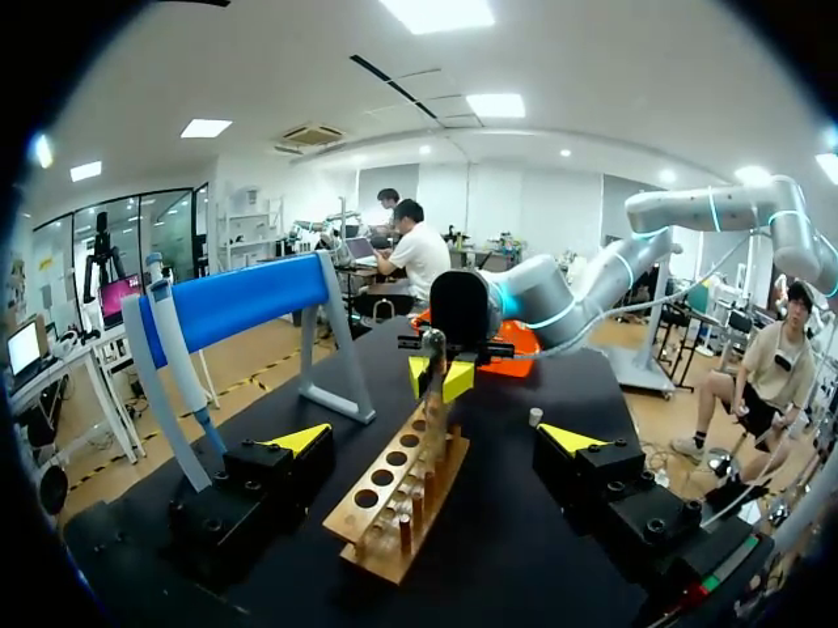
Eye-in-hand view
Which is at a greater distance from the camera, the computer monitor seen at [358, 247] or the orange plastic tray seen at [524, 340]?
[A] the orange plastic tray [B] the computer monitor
B
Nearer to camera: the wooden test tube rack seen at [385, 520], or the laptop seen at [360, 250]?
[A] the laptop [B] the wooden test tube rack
B
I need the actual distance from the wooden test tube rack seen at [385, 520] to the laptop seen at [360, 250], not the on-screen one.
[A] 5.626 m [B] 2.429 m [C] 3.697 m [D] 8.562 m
B
